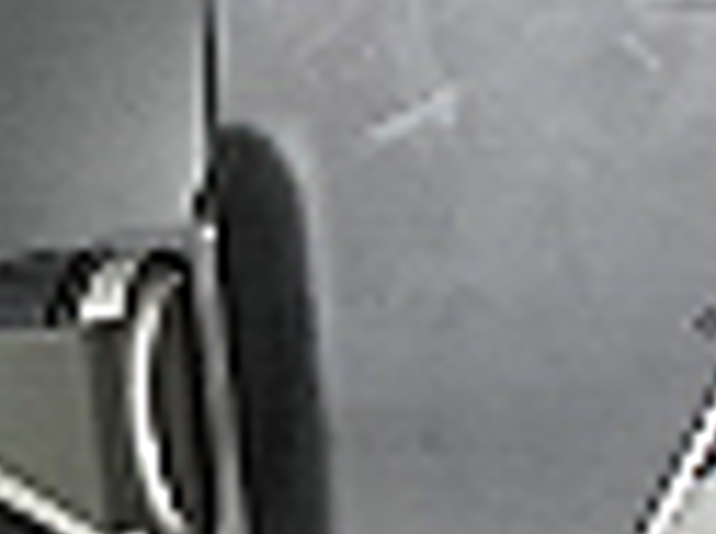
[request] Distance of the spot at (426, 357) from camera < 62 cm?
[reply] Yes
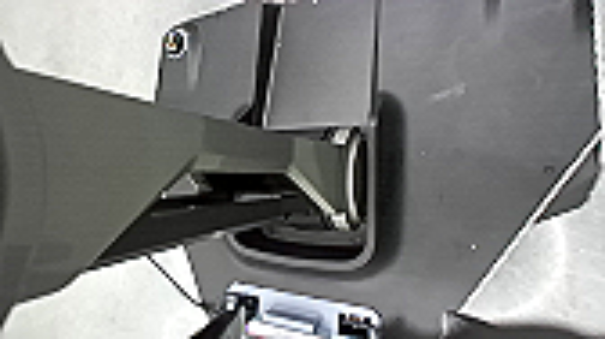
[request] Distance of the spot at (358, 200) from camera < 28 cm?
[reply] No
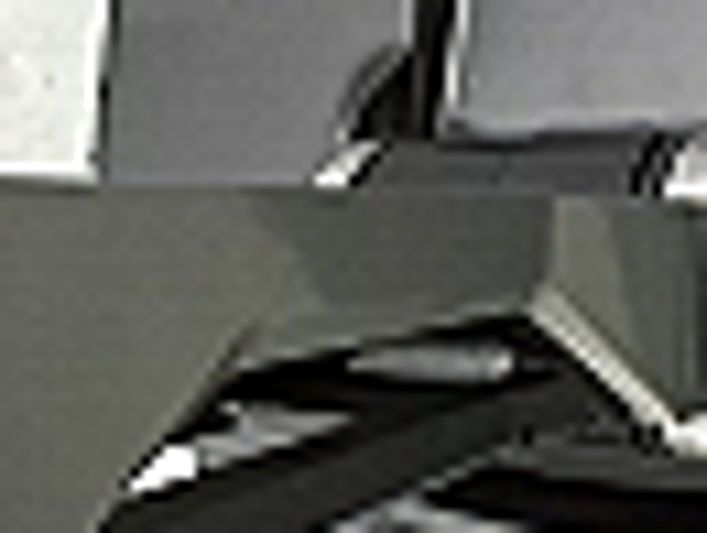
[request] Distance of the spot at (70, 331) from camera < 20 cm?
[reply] Yes
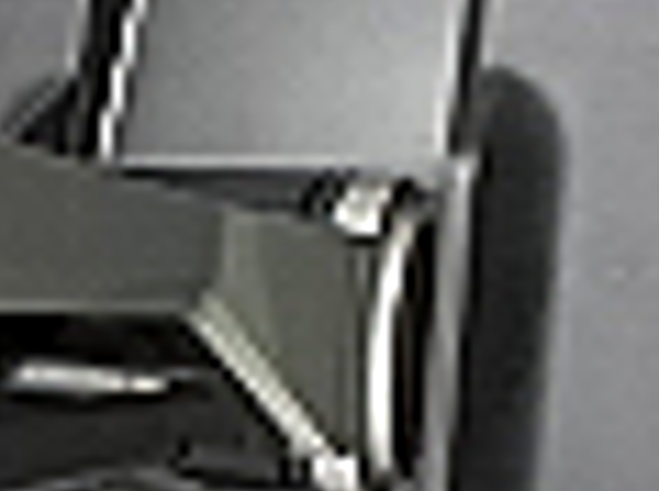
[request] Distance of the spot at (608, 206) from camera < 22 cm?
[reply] No
